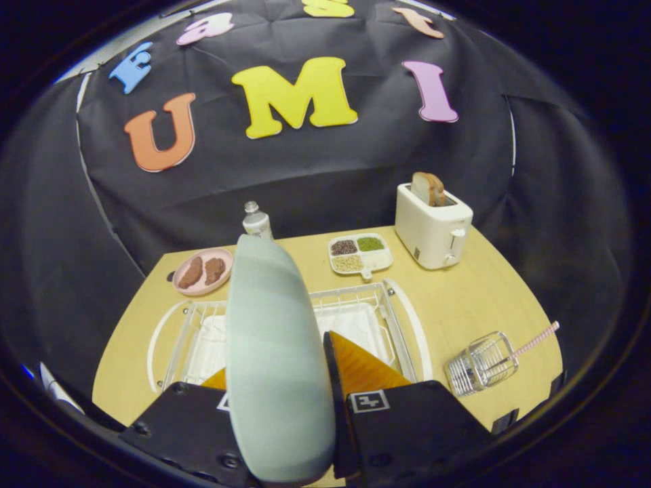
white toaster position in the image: 432,227
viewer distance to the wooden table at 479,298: 16.6 inches
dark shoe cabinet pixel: can't see any dark shoe cabinet
